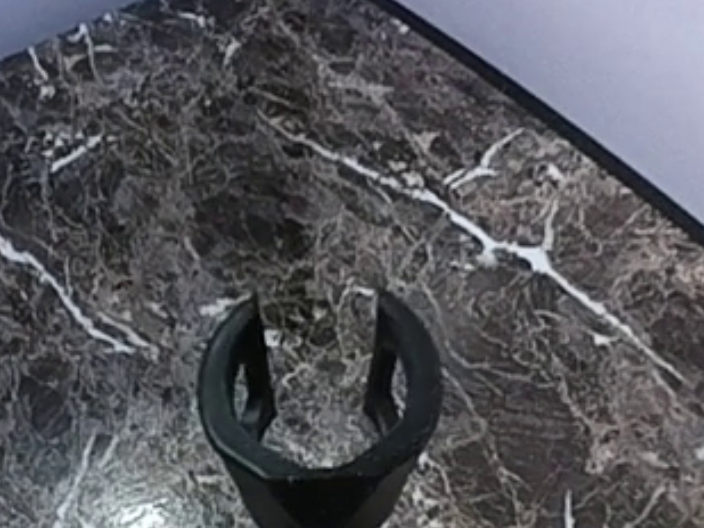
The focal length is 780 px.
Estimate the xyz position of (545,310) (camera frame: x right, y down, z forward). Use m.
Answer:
(0.098, 0.024, 0.388)

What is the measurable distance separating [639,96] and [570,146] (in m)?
0.053

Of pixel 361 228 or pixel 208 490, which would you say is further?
pixel 361 228

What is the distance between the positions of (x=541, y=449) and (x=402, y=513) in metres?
0.070

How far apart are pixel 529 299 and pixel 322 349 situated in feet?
0.357

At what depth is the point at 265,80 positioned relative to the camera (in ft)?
1.629

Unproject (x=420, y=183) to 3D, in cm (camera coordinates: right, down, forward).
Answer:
(3.9, -4.5, 44.1)

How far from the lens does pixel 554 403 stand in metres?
0.355

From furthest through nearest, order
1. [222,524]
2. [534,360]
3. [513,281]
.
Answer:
[513,281]
[534,360]
[222,524]

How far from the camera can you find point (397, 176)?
444 millimetres

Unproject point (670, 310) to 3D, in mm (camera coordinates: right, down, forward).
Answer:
(168, 26, 389)

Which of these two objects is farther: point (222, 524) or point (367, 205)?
point (367, 205)

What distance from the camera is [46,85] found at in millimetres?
491

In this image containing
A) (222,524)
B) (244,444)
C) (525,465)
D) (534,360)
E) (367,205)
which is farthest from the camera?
(367,205)

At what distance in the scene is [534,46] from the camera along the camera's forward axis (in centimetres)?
49.3

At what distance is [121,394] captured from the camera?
0.349m

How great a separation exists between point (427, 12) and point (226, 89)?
0.572ft

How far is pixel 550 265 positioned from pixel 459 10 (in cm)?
22.2

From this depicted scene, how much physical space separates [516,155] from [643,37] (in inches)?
4.09

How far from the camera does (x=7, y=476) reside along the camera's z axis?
0.318 m

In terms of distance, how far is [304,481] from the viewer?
0.123 meters

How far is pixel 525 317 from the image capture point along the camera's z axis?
385 mm
